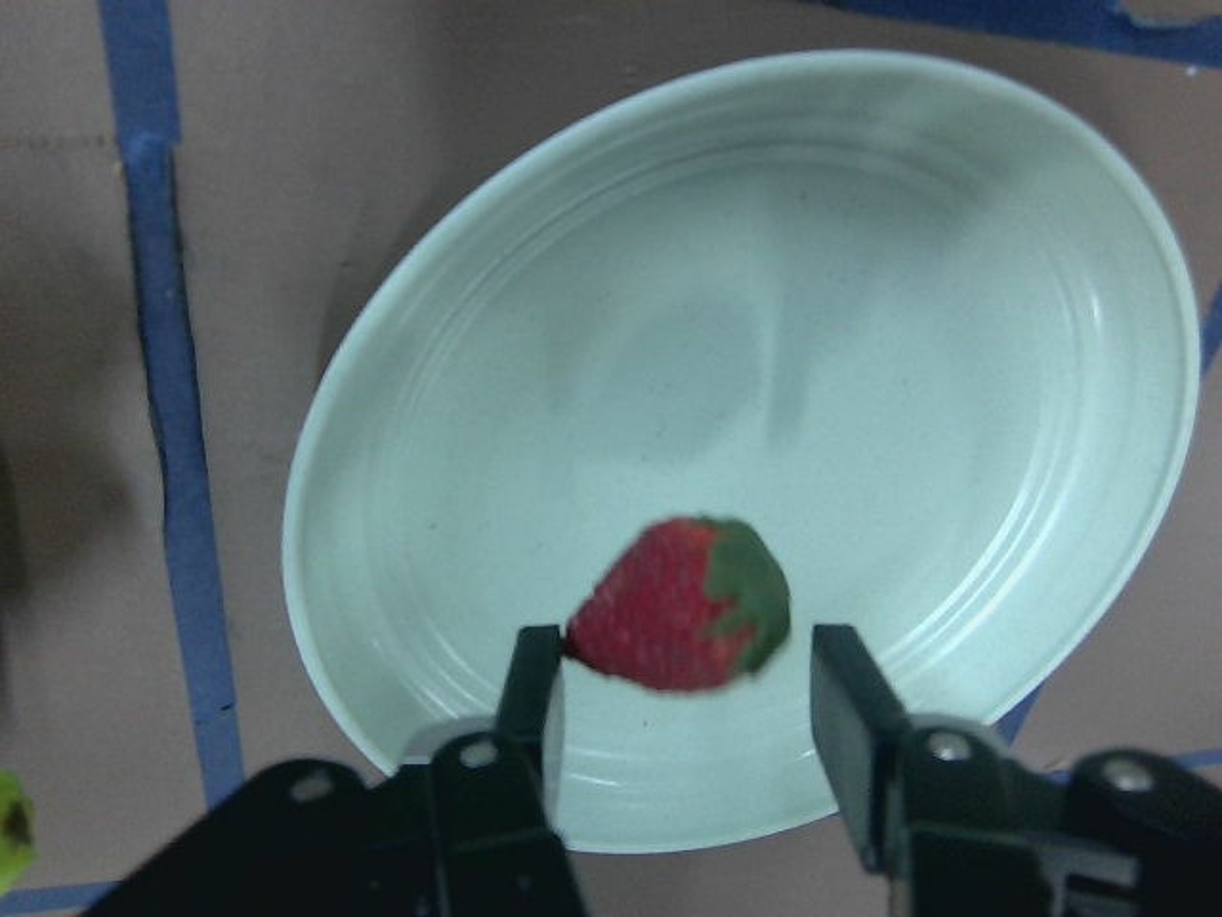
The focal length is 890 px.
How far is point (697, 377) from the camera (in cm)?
18.5
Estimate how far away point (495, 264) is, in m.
0.153
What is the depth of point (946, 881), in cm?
7.9
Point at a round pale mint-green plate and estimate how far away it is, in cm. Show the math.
Pixel: (850, 300)
Opposite edges: (318, 686), (1158, 209)
Apparent size = sqrt((1158 - 318)^2 + (686 - 209)^2) = 966 px
Physical size: about 18.8 cm
Depth = focal length * physical size / apparent size = 890 * 18.8 / 966 = 17.3 cm
